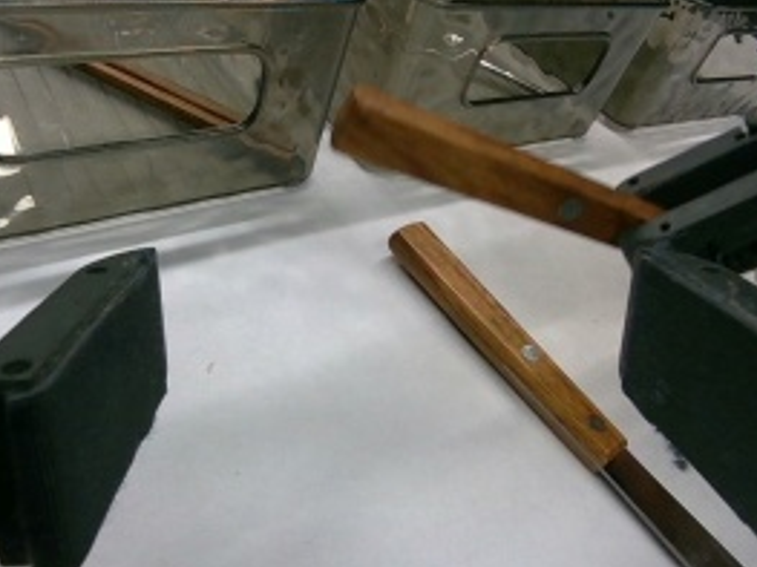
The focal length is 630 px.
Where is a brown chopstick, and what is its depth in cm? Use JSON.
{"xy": [139, 84], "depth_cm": 25.3}
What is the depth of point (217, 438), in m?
0.16
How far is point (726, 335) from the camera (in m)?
0.08
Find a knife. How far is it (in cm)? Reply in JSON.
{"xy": [487, 323], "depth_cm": 19.8}
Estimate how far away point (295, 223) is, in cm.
22.8
